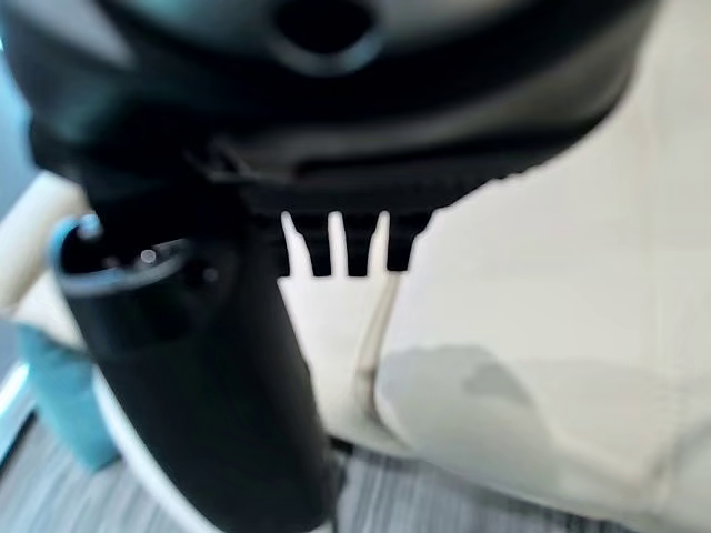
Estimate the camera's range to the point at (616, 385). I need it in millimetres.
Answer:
About 237mm.
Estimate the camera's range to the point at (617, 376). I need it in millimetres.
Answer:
About 238mm.
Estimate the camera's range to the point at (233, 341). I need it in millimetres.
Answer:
About 71mm.
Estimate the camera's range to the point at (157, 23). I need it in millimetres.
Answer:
About 40mm.
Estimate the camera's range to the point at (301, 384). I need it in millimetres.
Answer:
About 90mm.
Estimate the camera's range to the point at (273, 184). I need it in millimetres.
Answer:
About 65mm.
